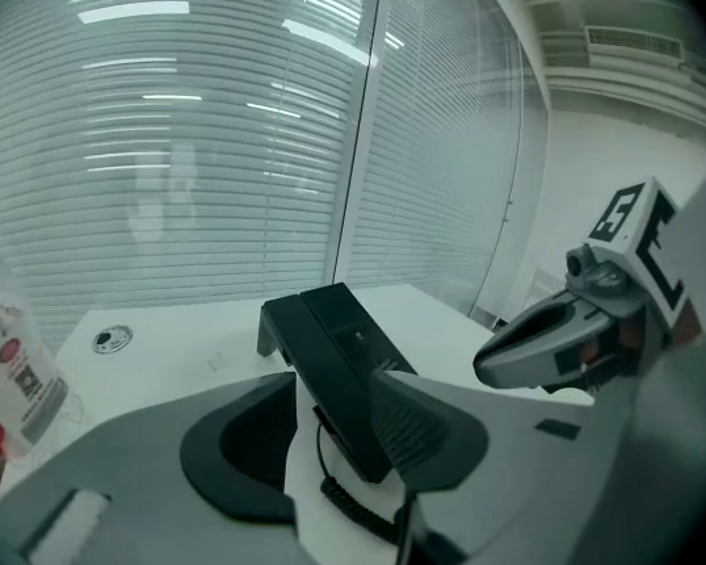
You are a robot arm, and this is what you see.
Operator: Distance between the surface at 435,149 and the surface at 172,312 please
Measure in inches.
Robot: ~29.3 in.
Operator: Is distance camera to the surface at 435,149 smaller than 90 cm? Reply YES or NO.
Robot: YES.
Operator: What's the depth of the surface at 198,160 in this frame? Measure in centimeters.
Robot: ~22.9 cm.
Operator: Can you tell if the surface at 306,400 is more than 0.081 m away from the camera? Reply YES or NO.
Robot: YES.
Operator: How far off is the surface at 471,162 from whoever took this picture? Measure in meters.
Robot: ~0.616 m.
